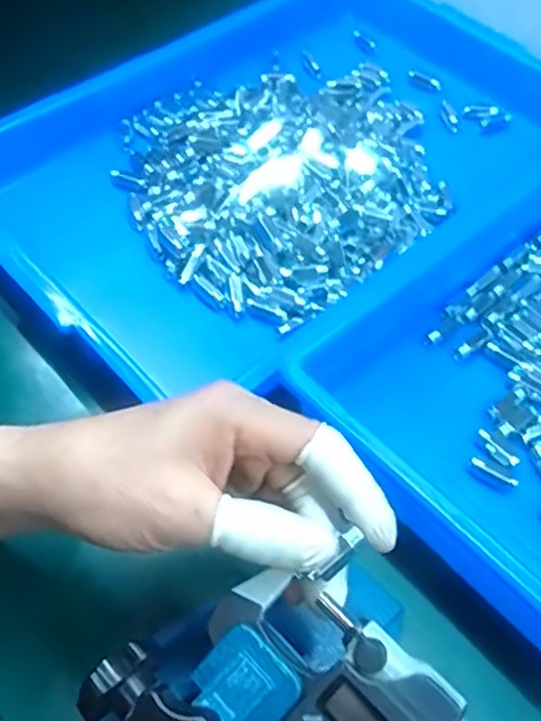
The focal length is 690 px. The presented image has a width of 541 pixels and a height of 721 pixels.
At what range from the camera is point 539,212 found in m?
0.485

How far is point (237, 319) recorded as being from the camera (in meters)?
0.448

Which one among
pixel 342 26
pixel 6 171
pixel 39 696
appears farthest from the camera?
pixel 342 26

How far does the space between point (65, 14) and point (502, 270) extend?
1.876 feet

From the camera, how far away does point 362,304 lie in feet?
1.270

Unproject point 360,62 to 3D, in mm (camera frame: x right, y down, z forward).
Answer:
(77, -254, 600)

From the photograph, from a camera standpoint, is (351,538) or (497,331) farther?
(497,331)

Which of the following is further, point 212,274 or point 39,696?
point 212,274

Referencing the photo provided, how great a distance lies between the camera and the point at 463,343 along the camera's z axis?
1.424 ft

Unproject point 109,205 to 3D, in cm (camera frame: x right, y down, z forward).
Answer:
(-11.7, -11.2, 50.6)

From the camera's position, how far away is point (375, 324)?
1.311ft

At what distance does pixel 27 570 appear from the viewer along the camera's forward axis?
34.9 cm

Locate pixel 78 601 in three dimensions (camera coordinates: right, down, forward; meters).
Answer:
(-0.098, 0.123, 0.346)

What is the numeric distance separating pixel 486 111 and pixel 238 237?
25.0cm

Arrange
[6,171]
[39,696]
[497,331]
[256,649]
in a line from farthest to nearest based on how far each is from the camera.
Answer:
[6,171] → [497,331] → [39,696] → [256,649]

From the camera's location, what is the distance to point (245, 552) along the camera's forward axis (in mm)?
255

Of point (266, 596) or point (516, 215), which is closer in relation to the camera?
point (266, 596)

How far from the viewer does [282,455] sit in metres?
0.274

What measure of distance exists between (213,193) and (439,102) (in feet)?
0.734

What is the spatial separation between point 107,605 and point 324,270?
0.243 metres

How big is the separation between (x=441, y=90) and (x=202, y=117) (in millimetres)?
202

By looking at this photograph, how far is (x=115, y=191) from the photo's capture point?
1.673ft

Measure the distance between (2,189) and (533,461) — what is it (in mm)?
412
